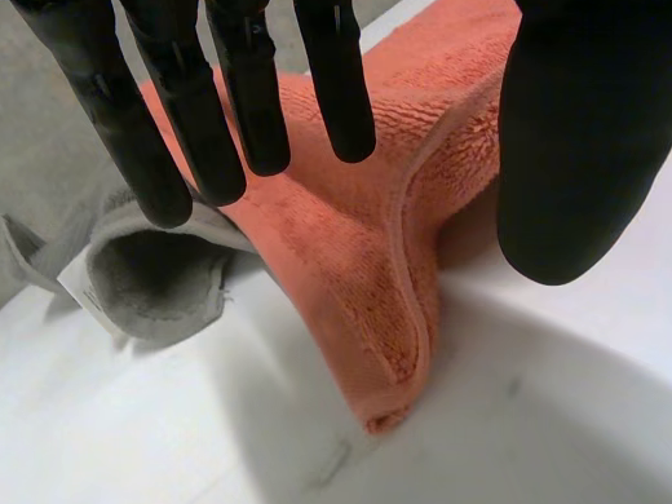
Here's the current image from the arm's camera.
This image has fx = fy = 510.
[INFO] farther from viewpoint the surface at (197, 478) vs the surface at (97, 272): The surface at (97, 272).
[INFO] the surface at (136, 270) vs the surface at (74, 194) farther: The surface at (74, 194).
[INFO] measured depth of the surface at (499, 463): 4.6 inches.
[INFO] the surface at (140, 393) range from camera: 9.2 inches.
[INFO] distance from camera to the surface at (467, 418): 5.1 inches.
